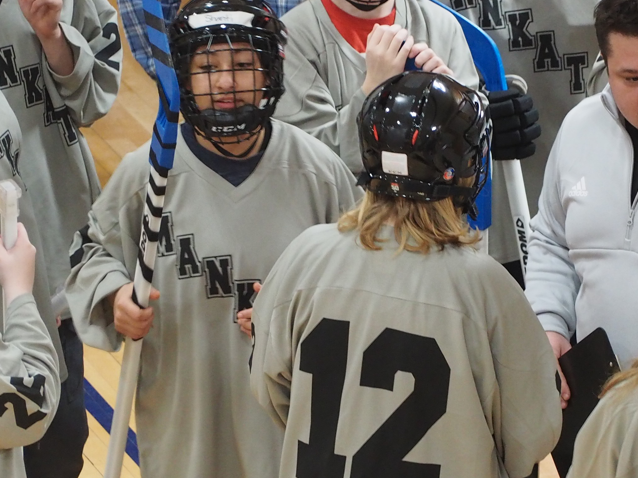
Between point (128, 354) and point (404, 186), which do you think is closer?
point (404, 186)

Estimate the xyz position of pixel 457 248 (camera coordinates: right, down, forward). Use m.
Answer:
(0.24, 0.02, 5.94)

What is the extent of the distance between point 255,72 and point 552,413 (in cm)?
98

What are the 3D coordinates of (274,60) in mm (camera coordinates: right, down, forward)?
(-88, -351, 6654)

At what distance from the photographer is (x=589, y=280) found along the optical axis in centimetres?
693

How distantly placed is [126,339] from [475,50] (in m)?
1.16

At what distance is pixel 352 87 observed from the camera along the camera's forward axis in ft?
25.2

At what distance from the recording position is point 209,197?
22.6 ft

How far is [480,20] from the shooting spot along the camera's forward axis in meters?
8.12

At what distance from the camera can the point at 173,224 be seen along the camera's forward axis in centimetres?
694

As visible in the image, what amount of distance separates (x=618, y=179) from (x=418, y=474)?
1.13 meters

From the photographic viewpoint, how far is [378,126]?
5.83 m

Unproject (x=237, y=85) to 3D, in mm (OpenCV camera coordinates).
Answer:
(-159, -298, 6586)

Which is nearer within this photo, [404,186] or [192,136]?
[404,186]

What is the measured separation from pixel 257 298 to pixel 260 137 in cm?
65

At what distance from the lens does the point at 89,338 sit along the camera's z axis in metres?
7.16

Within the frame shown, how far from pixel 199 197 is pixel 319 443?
0.96m

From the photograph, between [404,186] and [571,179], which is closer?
[404,186]

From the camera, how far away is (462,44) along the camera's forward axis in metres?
7.76

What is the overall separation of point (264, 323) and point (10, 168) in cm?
150

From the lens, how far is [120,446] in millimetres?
7726
